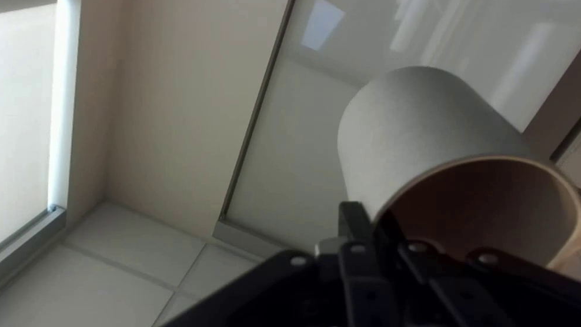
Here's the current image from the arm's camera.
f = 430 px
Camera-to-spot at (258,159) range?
About 1.57 m.
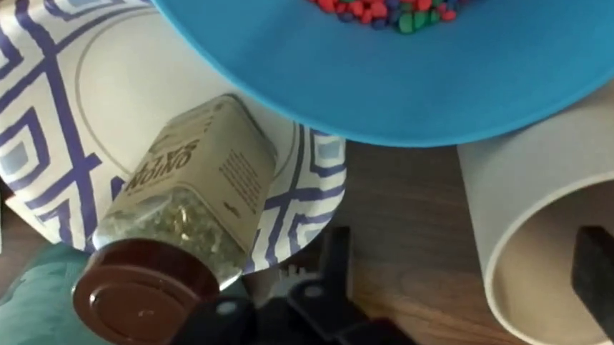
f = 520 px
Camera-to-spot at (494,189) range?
About 0.17 m.
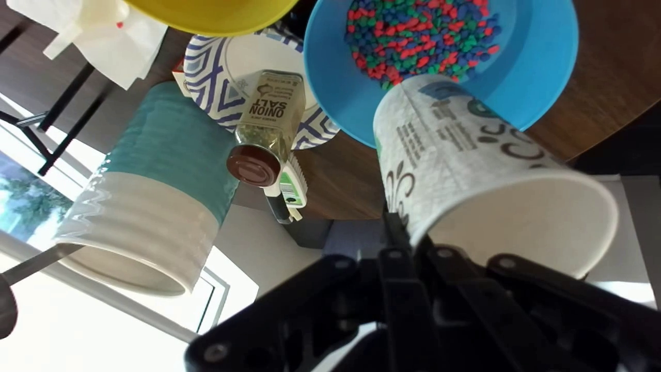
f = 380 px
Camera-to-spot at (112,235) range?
About 0.31 m.
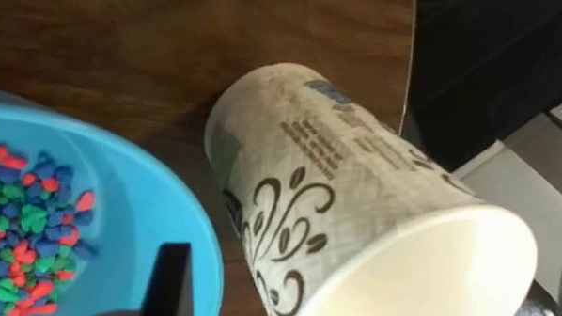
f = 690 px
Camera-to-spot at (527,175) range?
About 1.97 m.
